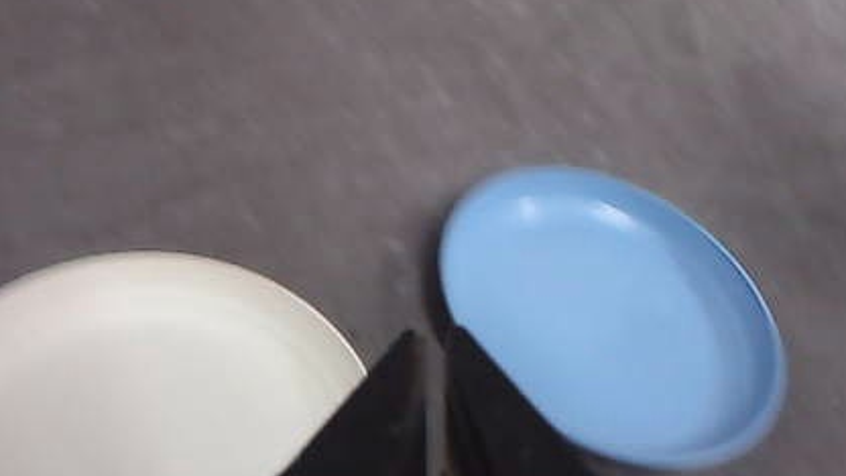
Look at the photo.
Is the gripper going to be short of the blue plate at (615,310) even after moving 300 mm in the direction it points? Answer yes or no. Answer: Yes.
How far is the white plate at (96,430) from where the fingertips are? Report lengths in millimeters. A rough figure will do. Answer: About 333 mm.
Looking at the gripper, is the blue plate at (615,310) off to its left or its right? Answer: Right.
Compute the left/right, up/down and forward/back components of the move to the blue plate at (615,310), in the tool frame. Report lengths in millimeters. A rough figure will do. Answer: Right: 102 mm; down: 211 mm; forward: 360 mm.
